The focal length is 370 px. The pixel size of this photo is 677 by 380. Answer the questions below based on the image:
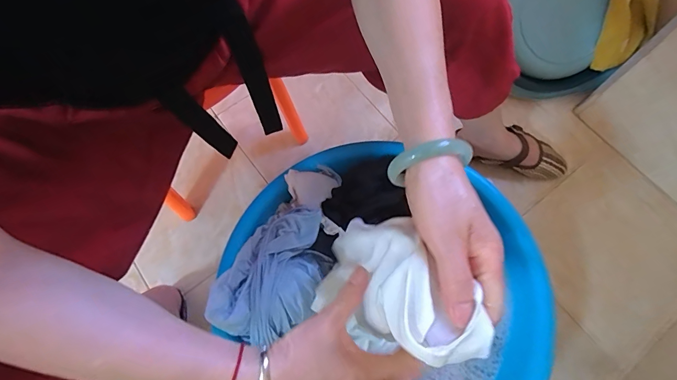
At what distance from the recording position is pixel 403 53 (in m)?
0.300

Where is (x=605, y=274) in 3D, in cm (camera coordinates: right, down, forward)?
(51.3, 16.2, 70.1)

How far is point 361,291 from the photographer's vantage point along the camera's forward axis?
340 mm

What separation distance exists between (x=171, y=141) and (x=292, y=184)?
7.23 inches

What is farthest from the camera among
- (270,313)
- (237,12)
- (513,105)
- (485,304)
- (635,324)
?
(513,105)

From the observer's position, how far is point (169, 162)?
550 millimetres

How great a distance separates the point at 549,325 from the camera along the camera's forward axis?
1.684 feet

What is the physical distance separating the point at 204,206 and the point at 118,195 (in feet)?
1.095

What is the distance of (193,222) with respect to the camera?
789 mm

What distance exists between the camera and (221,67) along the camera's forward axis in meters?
0.462

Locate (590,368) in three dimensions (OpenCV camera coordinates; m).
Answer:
(0.457, 0.323, 0.667)

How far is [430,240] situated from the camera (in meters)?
0.255

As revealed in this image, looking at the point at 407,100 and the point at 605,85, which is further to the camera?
the point at 605,85

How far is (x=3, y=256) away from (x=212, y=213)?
1.724 feet

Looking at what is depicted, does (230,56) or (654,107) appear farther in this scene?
(654,107)

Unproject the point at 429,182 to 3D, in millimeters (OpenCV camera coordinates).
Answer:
(65, -5, 263)

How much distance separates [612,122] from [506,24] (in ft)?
1.694

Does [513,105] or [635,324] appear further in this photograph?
[513,105]

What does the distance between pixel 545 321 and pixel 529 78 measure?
52.8 centimetres

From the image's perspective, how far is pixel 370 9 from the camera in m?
0.324

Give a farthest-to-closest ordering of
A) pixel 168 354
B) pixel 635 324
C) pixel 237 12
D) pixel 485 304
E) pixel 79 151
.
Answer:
pixel 635 324 → pixel 237 12 → pixel 79 151 → pixel 168 354 → pixel 485 304

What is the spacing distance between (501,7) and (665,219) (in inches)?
25.49

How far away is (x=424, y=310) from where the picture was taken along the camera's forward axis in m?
0.247
